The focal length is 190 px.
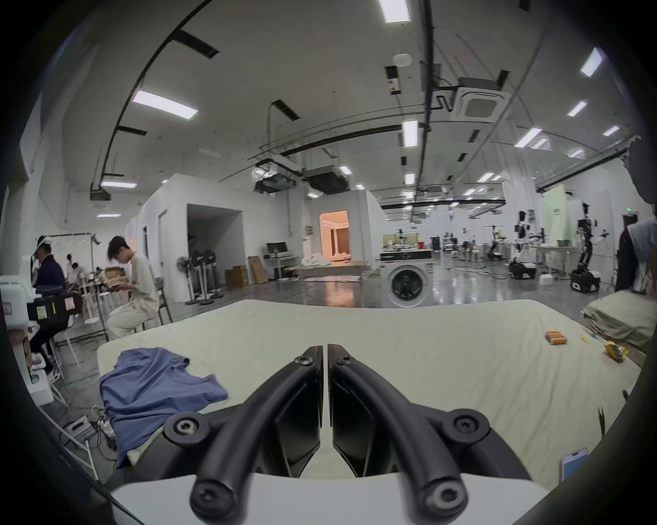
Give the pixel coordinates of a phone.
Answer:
(571, 465)

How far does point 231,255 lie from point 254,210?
1.642 metres

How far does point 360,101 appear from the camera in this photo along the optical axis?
14.665 feet

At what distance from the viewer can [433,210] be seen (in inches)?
303.48

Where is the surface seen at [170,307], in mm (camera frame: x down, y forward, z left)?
(953, 3188, 3350)

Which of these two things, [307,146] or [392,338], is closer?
[392,338]

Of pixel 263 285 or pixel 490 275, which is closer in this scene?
pixel 490 275

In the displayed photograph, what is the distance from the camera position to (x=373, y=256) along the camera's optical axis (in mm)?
7033

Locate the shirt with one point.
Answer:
[152,384]

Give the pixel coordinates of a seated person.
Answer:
[131, 288]

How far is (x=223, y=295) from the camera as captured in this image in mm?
4336

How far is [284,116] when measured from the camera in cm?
499.7

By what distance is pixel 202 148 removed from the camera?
562.6 cm

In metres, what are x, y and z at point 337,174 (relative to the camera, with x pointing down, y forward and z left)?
(-2.916, 6.025, -0.305)

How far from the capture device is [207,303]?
3516 mm

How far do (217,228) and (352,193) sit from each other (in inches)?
200.03

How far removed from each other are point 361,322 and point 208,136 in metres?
7.635

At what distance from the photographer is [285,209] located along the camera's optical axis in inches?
285.74

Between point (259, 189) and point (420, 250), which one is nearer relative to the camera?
point (420, 250)

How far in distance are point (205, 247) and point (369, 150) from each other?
790.2 cm
